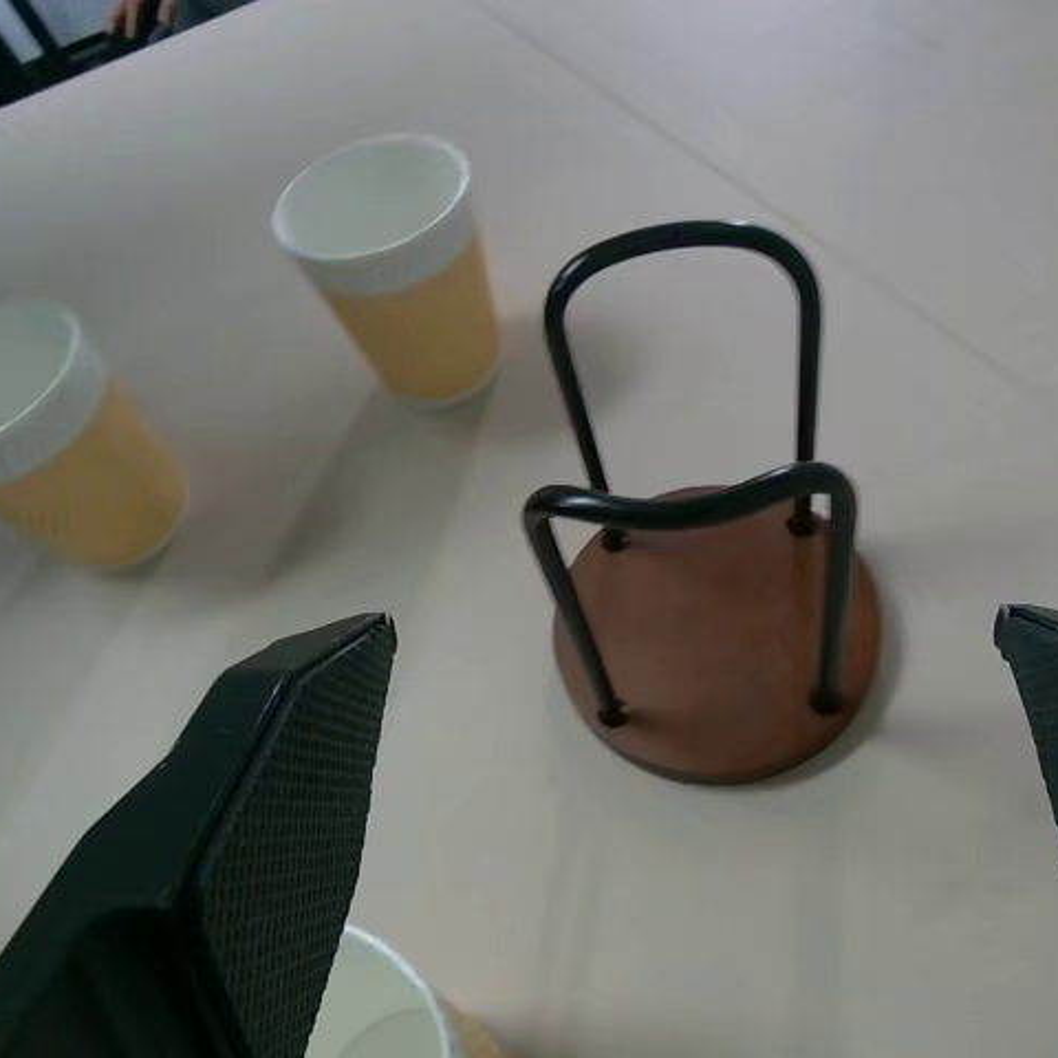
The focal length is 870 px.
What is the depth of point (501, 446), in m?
0.344
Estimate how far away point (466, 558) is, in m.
0.317
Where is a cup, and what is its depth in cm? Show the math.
Location: (375, 221)
Opposite edges: (361, 145), (407, 401)
Apparent size = √((407 - 361)² + (401 - 145)²) = 260 px
True size ≈ 9.9 cm
Distance = focal length × true size / apparent size = 870 × 9.9 / 260 = 33.1 cm
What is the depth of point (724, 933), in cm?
23.5
